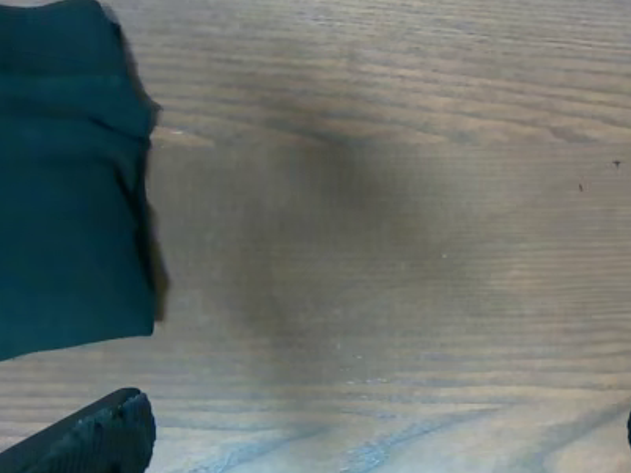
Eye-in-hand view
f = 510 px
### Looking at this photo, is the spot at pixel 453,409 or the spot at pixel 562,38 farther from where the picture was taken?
The spot at pixel 562,38 is deeper.

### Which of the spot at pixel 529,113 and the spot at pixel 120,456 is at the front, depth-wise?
Going with the spot at pixel 120,456.

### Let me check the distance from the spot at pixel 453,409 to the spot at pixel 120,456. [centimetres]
approx 25.0 cm

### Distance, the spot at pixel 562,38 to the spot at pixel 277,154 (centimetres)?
~24.7 cm

